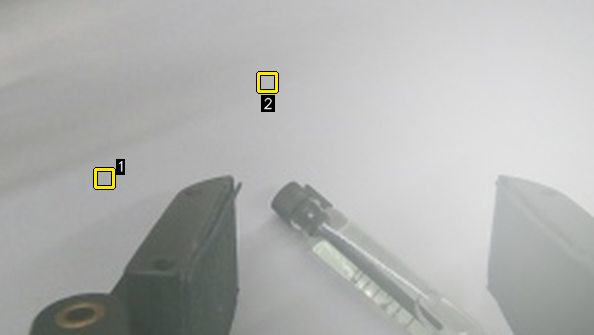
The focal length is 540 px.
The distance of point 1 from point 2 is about 48 mm.
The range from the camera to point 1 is 123 mm.
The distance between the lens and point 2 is 142 mm.
